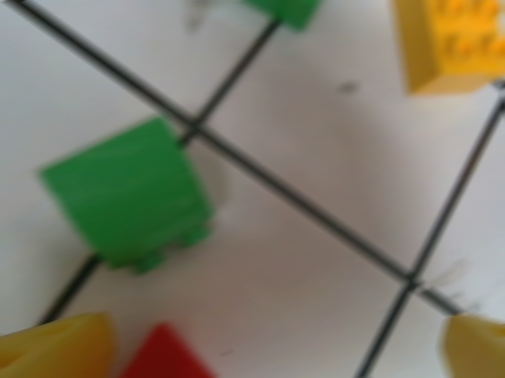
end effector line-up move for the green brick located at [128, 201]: left: 1.5in / up: 1.4in
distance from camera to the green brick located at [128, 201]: 3.4in
